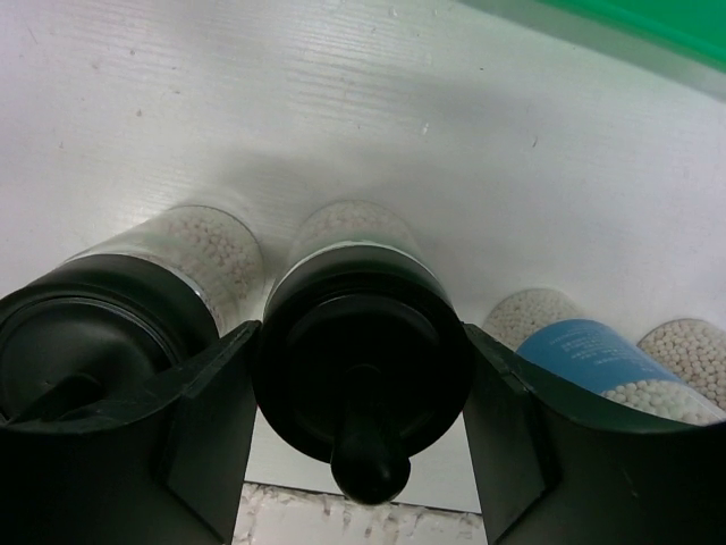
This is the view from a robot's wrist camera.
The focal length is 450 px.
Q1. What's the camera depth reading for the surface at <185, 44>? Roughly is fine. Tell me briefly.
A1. Approximately 19 cm.

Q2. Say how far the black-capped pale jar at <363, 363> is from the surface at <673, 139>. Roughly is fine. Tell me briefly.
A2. The distance is about 20 cm.

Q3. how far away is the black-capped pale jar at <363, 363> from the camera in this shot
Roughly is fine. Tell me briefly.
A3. Somewhere near 12 cm.

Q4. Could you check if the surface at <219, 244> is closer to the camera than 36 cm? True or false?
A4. True.

